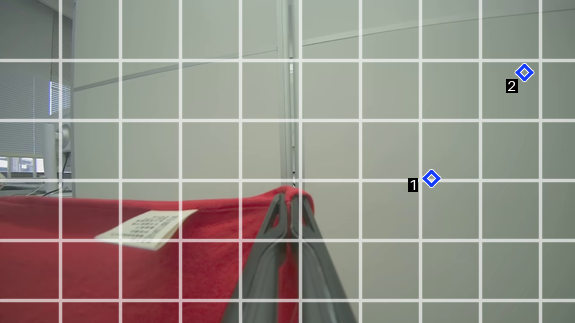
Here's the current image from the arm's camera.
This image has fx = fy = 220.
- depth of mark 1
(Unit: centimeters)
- approx. 60.6 cm
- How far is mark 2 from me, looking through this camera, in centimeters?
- approx. 55.7 cm
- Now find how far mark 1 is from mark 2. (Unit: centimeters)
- approx. 37.8 cm
